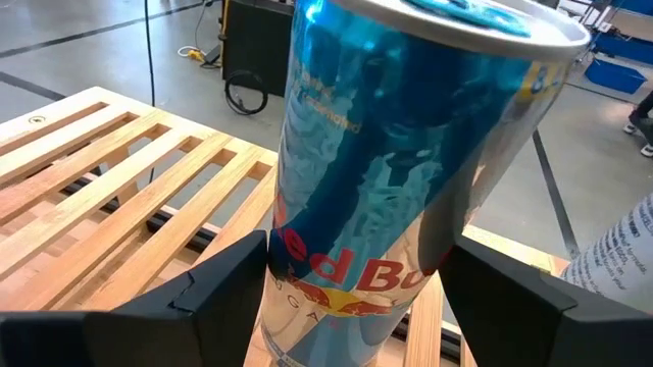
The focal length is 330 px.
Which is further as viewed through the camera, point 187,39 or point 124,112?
point 187,39

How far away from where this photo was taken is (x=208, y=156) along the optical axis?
0.739ft

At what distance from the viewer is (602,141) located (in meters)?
3.063

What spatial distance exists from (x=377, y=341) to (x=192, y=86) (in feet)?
8.299

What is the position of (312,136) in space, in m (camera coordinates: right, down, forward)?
(-0.002, -0.010, 0.067)

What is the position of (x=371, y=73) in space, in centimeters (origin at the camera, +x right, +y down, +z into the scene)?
(0.8, -1.8, 5.5)

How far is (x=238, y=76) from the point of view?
222.9cm

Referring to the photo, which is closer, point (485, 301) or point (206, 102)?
point (485, 301)

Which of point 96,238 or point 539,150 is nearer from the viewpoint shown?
point 96,238

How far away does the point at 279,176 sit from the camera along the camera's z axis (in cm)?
8.5

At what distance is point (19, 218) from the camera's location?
172 mm

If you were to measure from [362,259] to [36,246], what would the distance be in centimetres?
16.1

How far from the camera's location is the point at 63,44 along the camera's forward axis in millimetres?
2462

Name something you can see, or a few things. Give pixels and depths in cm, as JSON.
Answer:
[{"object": "blue Red Bull can", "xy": [398, 173], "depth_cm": 6.4}]

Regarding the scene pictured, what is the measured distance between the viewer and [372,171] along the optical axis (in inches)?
2.54

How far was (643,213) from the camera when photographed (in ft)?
0.337

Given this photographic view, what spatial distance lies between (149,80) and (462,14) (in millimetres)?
2658
